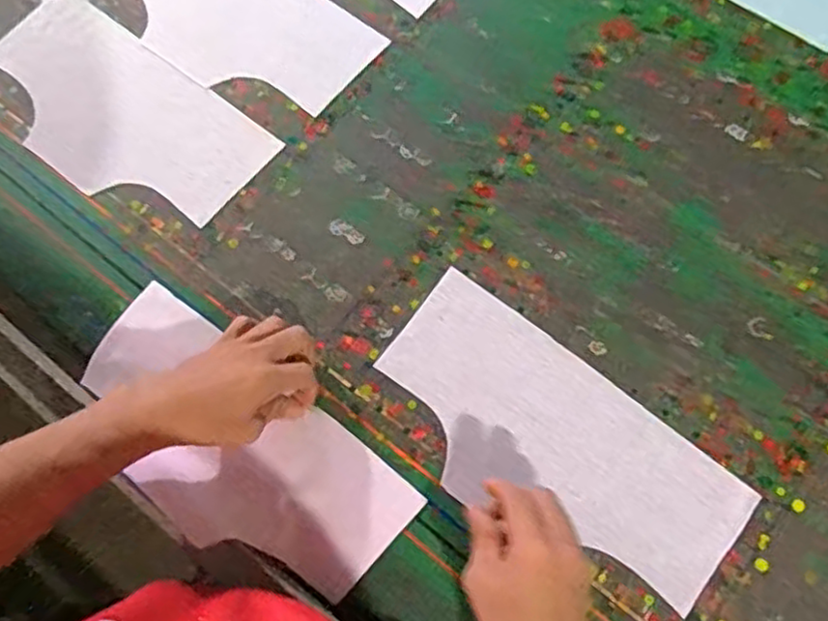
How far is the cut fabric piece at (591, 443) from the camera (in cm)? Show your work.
Opposite edges: (392, 342), (712, 578)
Real span ≈ 32.4 cm
Span in the image = √((712 - 392)² + (578 - 342)²) = 398 px
Focal length ≈ 690 px
Distance from the camera = focal length × real span / span in the image = 690 × 32.4 / 398 = 56.2 cm
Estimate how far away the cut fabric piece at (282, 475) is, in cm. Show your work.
Opposite edges: (94, 350), (372, 566)
Real span ≈ 28.8 cm
Span in the image = √((372 - 94)² + (566 - 350)²) = 352 px
Distance from the camera = focal length × real span / span in the image = 690 × 28.8 / 352 = 56.5 cm
